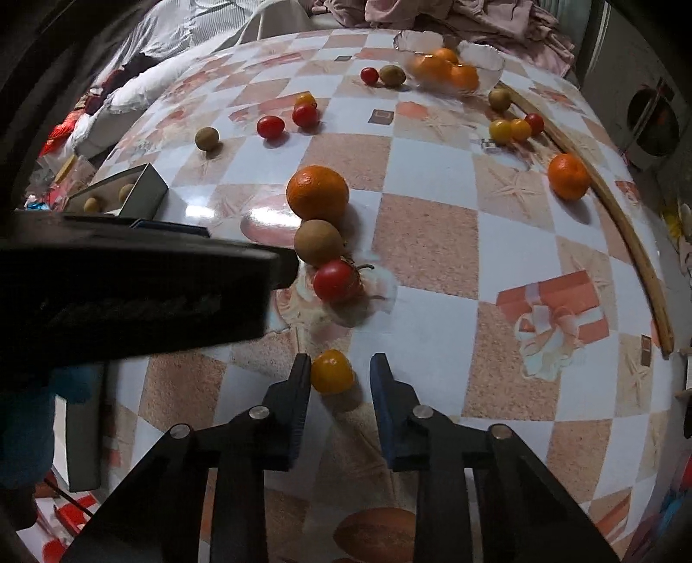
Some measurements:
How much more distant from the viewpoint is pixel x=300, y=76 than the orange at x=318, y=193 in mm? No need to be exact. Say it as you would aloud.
one hundred seven millimetres

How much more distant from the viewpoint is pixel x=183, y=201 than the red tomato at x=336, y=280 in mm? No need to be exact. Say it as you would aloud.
sixty-two millimetres

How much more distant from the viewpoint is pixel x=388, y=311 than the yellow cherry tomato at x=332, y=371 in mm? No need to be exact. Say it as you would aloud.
twenty-three millimetres

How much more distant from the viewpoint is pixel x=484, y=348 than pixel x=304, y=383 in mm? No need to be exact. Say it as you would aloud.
twenty-five millimetres

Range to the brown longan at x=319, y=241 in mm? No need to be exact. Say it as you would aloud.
one hundred thirty-four millimetres

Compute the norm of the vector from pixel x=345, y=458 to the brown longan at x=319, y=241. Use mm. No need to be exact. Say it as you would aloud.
one hundred twelve millimetres

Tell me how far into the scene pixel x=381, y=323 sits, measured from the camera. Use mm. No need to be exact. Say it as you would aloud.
one hundred thirty-eight millimetres

